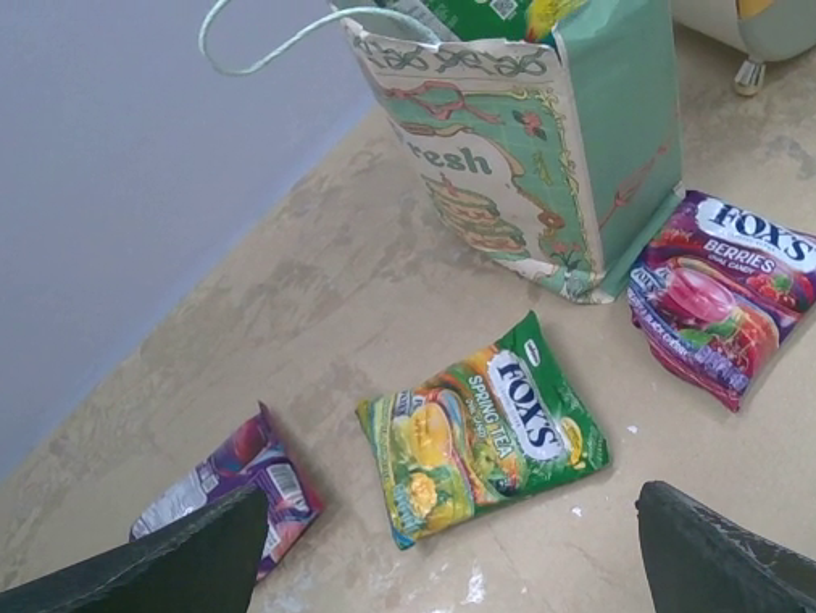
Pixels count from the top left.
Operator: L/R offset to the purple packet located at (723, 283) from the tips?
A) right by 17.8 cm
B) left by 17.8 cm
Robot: A)
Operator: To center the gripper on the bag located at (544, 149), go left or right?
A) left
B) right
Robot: B)
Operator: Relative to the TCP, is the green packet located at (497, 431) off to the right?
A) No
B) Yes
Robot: B)
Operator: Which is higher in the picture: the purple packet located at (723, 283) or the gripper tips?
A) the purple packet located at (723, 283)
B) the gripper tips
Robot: A)
